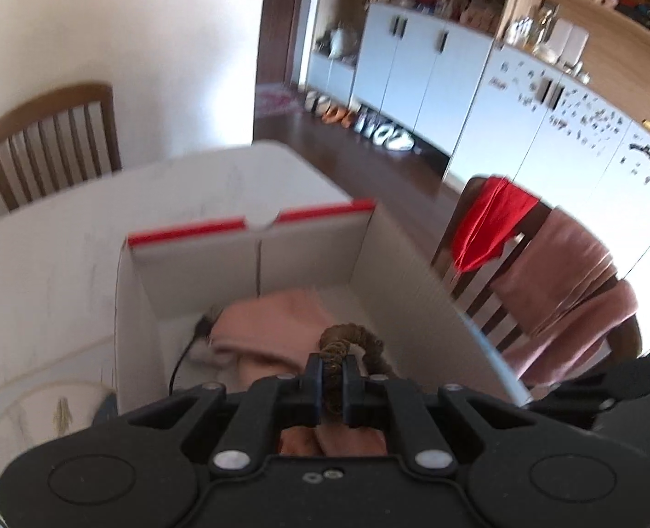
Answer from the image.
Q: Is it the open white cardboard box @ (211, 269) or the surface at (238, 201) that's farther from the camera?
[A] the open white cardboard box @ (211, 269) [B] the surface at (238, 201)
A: B
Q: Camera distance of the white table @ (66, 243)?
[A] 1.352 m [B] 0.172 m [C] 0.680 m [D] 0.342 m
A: D
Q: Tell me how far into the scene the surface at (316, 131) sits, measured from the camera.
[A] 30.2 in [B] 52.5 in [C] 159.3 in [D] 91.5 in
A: D
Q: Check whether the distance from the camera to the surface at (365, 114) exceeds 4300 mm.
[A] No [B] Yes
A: A
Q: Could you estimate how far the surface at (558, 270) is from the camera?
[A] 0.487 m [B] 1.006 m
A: A
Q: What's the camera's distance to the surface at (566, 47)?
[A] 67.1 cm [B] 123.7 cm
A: B
